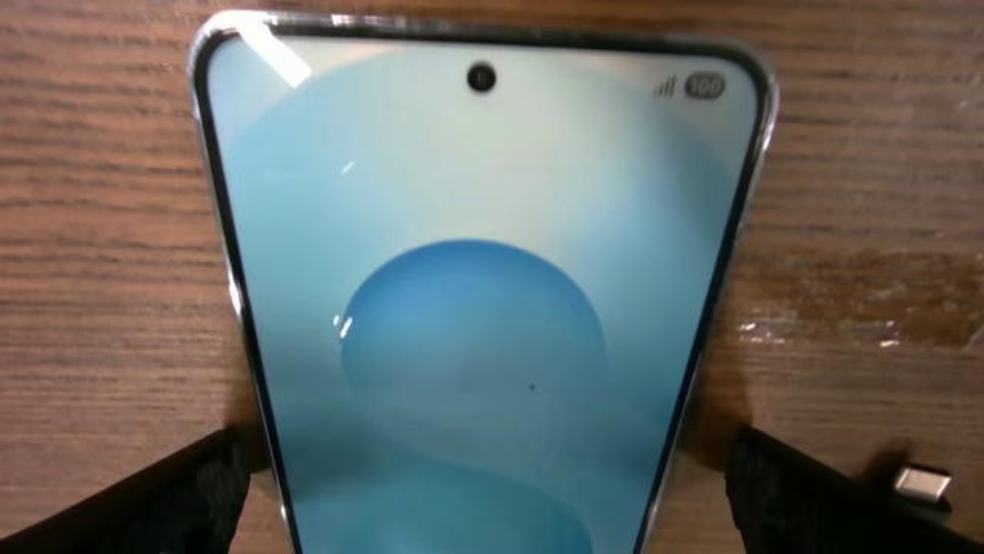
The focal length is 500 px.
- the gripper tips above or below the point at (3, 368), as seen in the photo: below
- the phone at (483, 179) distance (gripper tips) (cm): 5.4
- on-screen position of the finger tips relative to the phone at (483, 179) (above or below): below
